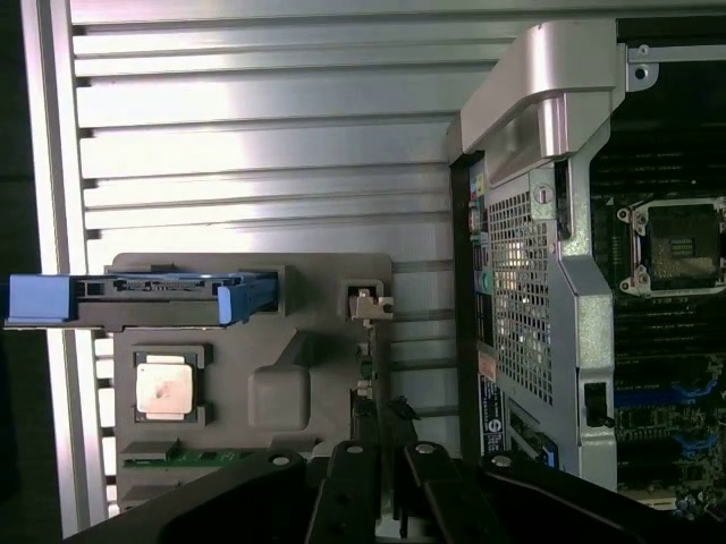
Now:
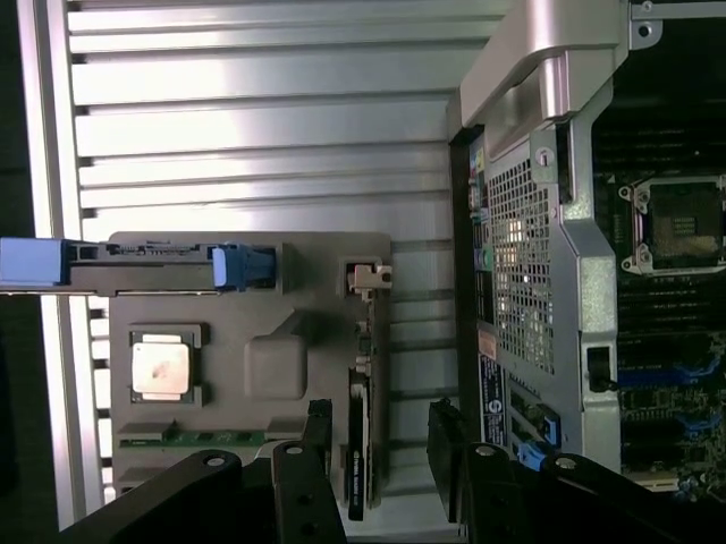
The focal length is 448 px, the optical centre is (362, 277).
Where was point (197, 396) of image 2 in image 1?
[201, 415]
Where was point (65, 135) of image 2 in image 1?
[69, 157]
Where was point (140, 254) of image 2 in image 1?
[146, 290]
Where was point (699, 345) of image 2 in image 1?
[696, 365]
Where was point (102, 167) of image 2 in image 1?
[107, 188]
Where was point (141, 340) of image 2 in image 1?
[145, 361]
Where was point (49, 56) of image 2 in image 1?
[55, 79]
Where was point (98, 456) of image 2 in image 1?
[102, 473]
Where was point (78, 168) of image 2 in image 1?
[83, 189]
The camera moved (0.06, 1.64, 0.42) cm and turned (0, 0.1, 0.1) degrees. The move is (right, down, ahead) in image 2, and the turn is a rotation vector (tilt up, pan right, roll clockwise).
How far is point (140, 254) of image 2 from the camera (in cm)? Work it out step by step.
Same point in image 1: (146, 290)
Lens distortion: small
With the camera's turn undone = (146, 290) rotated by (0, -0.1, -0.1) degrees = (145, 290)
Shift in y = 290 - 254 = 36 px
Pixels from centre = 290 - 277 = 13 px
Depth = (focal length * move down - pixels from centre * move ahead) / shift = (448 * 1.64 - 13 * 0.42) / 36 = (734.72 - 5.46) / 36 = 729.26 / 36 = 20.3 cm
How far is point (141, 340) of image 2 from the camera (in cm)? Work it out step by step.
Same point in image 1: (145, 361)
Lens distortion: small
With the camera's turn undone = (145, 361) rotated by (0, -0.1, -0.1) degrees = (144, 361)
Shift in y = 361 - 340 = 21 px
Pixels from centre = 361 - 277 = 84 px
Depth = (focal length * move down - pixels from centre * move ahead) / shift = (448 * 1.64 - 84 * 0.42) / 21 = (734.72 - 35.28) / 21 = 699.44 / 21 = 33.3 cm
